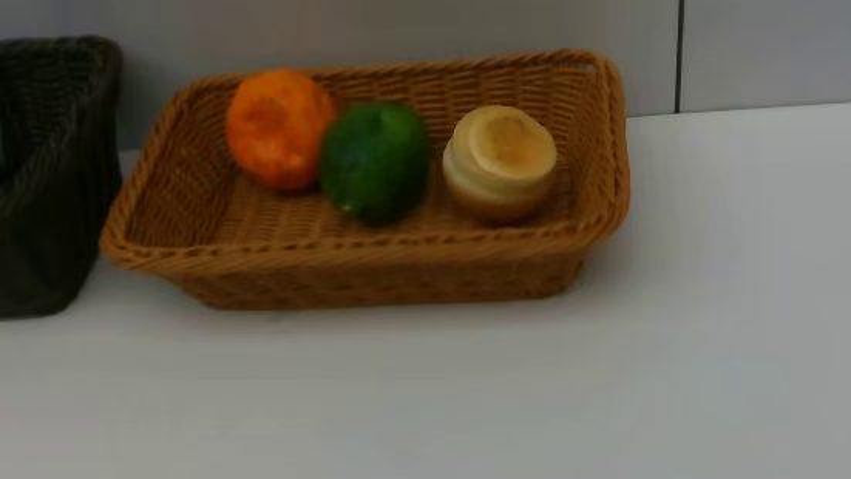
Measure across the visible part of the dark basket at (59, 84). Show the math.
Real size ≈ 18.0 cm
Edge pixels: (61, 39), (61, 309)
Apparent size = 309 - 39 = 270 px
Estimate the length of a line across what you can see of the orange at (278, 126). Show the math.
Real size ≈ 7.2 cm
Edge pixels: (262, 182), (294, 72)
Apparent size = sqrt((294 - 262)^2 + (182 - 72)^2) = 115 px
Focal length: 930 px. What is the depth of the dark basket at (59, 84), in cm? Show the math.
Depth = focal length * real size / apparent size = 930 * 18.0 / 270 = 62.0 cm
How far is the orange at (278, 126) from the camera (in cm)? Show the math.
Depth = focal length * real size / apparent size = 930 * 7.2 / 115 = 58.2 cm
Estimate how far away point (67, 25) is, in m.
0.629
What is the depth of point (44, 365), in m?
0.558
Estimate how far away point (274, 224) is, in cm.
60.8
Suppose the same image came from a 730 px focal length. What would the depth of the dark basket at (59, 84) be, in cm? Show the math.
Depth = focal length * real size / apparent size = 730 * 18.0 / 270 = 48.7 cm
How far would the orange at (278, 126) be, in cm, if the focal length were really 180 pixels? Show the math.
Depth = focal length * real size / apparent size = 180 * 7.2 / 115 = 11.3 cm
